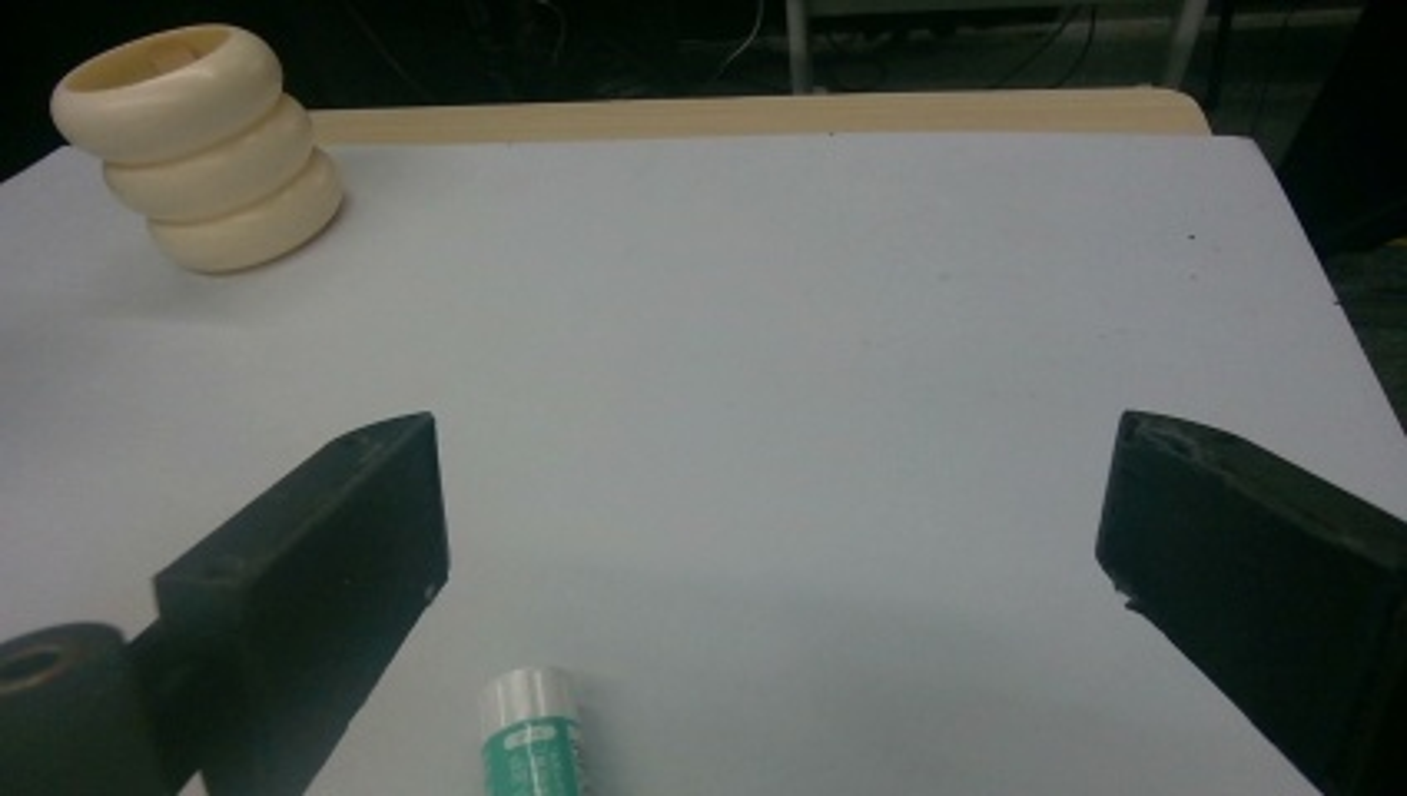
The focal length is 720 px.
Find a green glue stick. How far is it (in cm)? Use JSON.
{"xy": [525, 704], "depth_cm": 18.1}
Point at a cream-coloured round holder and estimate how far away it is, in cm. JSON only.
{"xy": [174, 107], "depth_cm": 32.9}
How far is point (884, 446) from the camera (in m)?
0.248
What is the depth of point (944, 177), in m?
0.352
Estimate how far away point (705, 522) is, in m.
0.237
